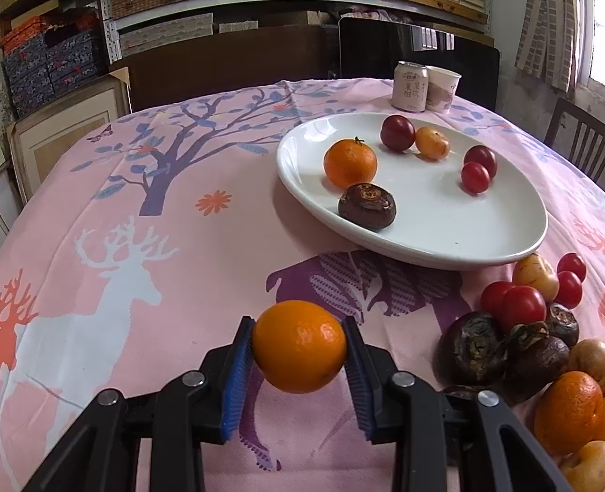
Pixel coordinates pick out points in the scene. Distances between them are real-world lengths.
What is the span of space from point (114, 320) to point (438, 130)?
389 millimetres

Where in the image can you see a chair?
(592, 152)

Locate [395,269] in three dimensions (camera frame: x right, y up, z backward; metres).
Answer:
(0.063, -0.016, -0.190)

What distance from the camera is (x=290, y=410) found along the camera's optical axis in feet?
0.41

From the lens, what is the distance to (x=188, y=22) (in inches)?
33.09

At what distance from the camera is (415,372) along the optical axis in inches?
5.36

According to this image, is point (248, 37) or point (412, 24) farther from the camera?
point (412, 24)

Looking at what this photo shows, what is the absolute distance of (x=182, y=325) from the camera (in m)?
0.16

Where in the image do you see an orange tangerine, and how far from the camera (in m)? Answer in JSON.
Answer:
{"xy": [299, 346], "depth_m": 0.095}

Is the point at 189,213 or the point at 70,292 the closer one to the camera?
the point at 70,292

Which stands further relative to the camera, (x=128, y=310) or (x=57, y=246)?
(x=57, y=246)

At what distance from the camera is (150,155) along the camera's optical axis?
33.5 cm

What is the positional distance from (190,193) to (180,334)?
6.01 inches

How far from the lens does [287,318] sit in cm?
10.2

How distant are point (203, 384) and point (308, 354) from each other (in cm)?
3.8

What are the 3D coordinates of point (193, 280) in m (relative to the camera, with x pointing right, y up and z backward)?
(-0.074, -0.023, -0.184)

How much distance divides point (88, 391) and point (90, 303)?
6.8 cm

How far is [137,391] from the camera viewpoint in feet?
0.40

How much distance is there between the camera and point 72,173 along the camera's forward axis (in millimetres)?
318
